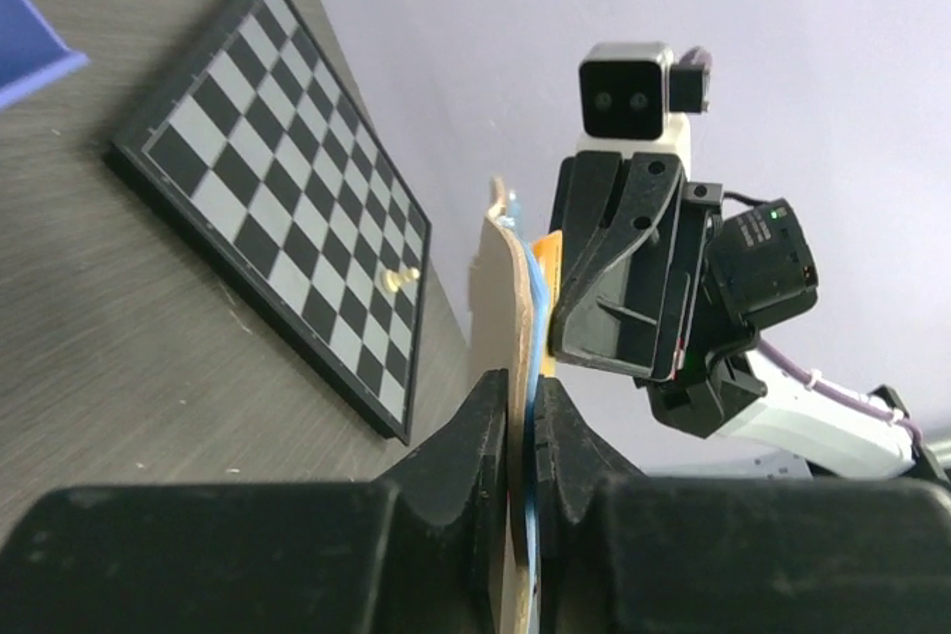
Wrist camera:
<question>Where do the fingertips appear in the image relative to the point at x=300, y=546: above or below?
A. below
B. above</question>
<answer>B. above</answer>
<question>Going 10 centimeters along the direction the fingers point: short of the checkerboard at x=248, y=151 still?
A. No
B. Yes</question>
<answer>B. Yes</answer>
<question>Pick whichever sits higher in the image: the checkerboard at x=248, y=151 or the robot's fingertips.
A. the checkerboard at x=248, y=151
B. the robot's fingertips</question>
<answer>A. the checkerboard at x=248, y=151</answer>
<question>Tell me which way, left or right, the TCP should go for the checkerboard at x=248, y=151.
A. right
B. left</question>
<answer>B. left</answer>
